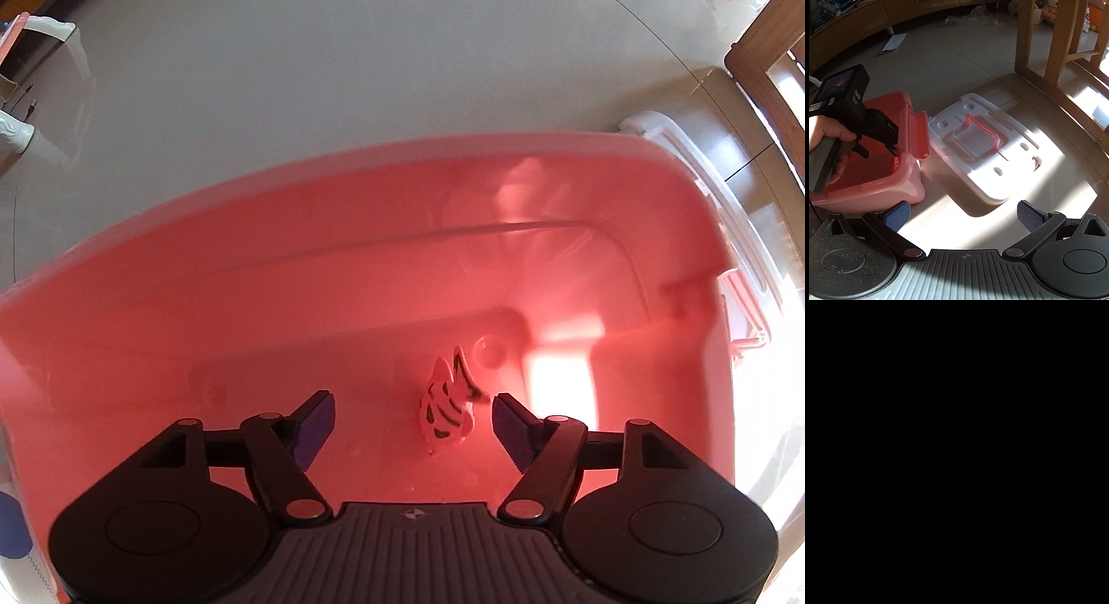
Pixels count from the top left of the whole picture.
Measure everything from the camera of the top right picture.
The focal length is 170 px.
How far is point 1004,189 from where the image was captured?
1.076ft

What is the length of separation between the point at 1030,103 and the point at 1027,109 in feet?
0.10

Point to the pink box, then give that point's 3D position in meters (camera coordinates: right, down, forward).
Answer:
[880,187], at (-0.101, 0.046, 0.202)

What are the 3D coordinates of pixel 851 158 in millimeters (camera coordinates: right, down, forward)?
(-288, 18, 395)

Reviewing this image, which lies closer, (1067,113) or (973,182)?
(973,182)

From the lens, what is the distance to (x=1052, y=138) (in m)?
0.40

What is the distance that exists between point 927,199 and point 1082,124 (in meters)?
0.46

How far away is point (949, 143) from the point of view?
0.40 m

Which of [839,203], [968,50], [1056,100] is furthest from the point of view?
[968,50]

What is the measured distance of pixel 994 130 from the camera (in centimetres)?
40.4

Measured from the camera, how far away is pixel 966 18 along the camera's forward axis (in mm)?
931

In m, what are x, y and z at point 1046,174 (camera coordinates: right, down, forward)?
(0.196, 0.052, 0.347)

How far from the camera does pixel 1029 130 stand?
39.4 centimetres

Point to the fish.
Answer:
(896, 163)

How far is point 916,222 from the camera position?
322mm

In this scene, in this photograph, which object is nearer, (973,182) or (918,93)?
(973,182)

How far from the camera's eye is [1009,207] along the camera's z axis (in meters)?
0.32

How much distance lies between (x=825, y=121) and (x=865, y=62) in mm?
876

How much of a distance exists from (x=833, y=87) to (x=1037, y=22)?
136.3 centimetres
